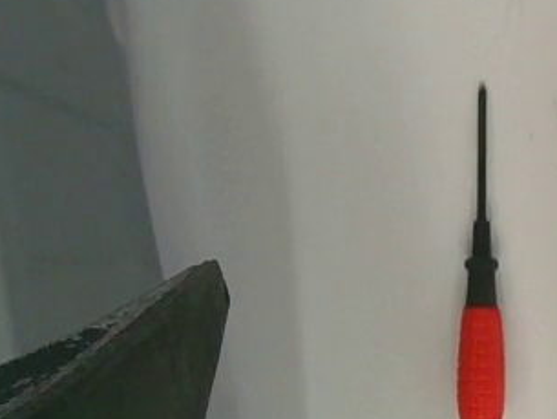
### Locate a screwdriver and estimate the distance from the camera (centimetres).
column 479, row 302, 36.2 centimeters

